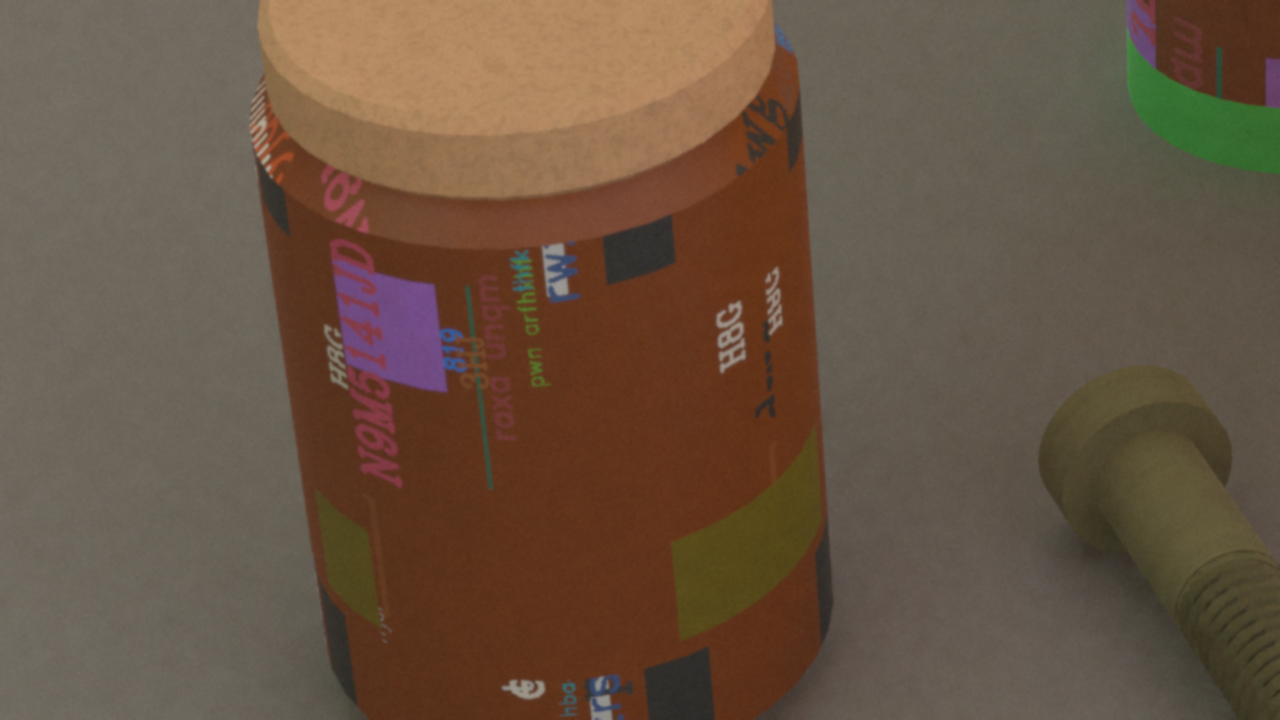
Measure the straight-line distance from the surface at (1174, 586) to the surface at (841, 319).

4.8 inches.

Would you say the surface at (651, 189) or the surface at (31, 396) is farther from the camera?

The surface at (31, 396).

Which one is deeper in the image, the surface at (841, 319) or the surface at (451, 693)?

The surface at (841, 319).

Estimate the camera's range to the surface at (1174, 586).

29.9 inches.

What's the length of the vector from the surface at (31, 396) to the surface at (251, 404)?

1.7 inches.

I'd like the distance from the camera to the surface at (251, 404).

33.6 inches.

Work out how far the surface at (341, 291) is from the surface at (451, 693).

3.0 inches.

